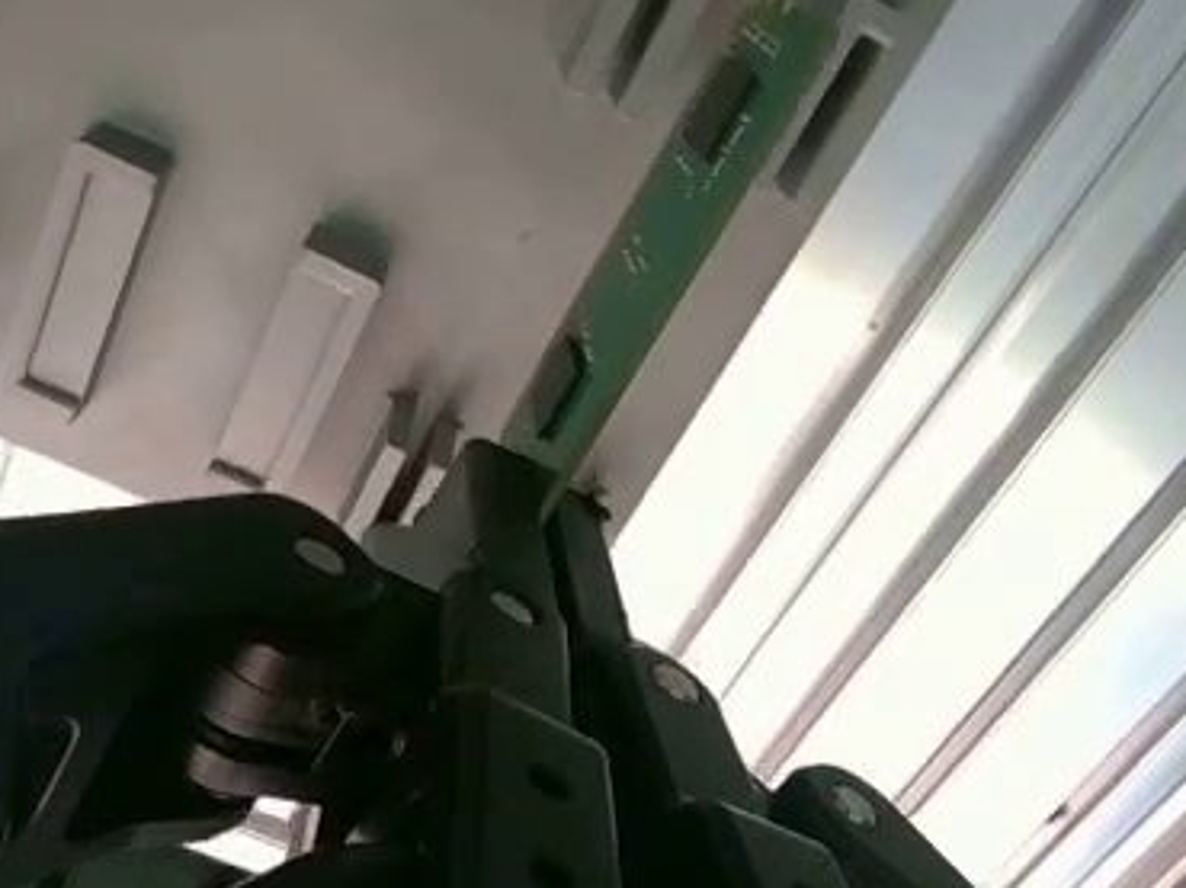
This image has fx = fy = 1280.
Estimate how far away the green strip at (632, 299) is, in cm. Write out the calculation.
True span ~ 6.4 cm
Endpoints: (540, 458), (804, 7)
Span in the image = sqrt((804 - 540)**2 + (458 - 7)**2) = 523 px
Distance = focal length * true span / span in the image = 1280 * 6.4 / 523 = 15.7 cm
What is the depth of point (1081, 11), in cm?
23.4
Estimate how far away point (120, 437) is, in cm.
28.2
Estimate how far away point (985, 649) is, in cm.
30.7
